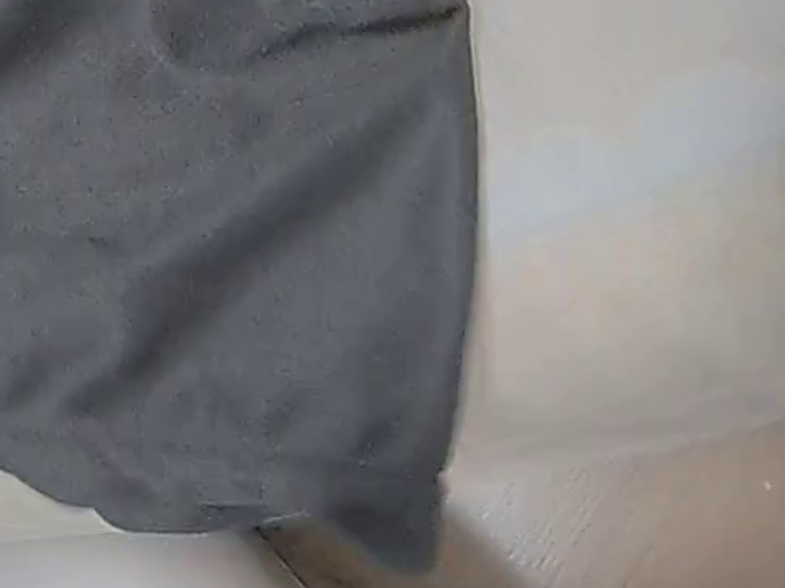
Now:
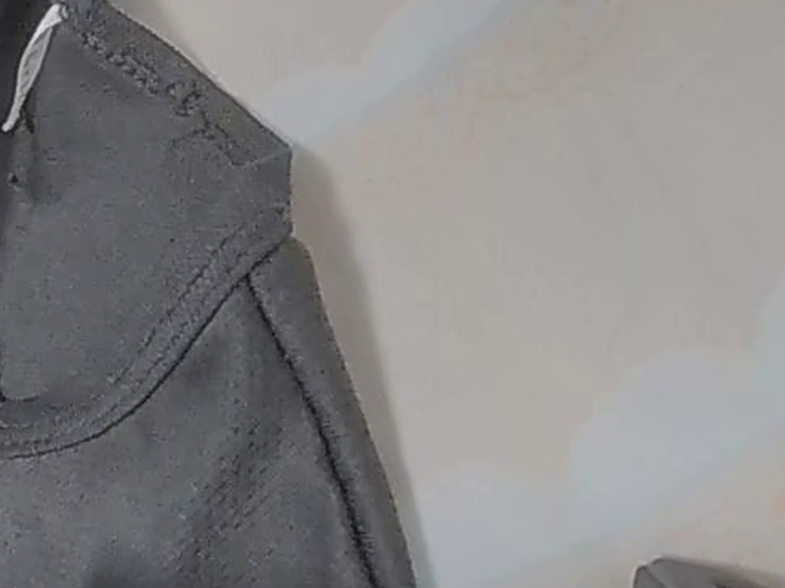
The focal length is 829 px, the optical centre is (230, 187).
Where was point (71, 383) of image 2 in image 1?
out of view
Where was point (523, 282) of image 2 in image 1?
out of view
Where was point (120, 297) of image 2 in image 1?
out of view
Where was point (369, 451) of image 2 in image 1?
out of view
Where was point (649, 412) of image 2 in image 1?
out of view
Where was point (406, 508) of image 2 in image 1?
out of view
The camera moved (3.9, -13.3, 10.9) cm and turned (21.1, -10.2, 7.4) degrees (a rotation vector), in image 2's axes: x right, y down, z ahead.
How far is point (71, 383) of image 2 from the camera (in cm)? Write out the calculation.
Same point in image 1: out of view, so can't triangulate
Depth by eye ≈ 13.8 cm
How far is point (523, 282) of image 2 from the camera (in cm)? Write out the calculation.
Same point in image 1: out of view, so can't triangulate
Depth by eye ≈ 10.7 cm
